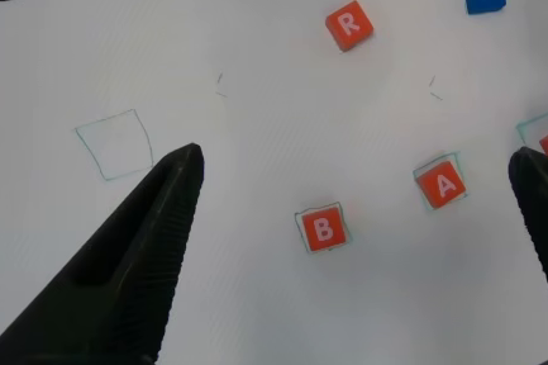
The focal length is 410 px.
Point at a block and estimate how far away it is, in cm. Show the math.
Pixel: (349, 27)
Opposite edges: (333, 36), (365, 15)
Apparent size = √((365 − 333)² + (36 − 15)²) = 38 px
Physical size ≈ 3.2 cm
Distance = focal length × physical size ÷ apparent size = 410 × 3.2 ÷ 38 = 34.5 cm
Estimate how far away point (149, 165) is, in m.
0.332
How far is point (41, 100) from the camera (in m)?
0.325
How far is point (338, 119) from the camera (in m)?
0.350
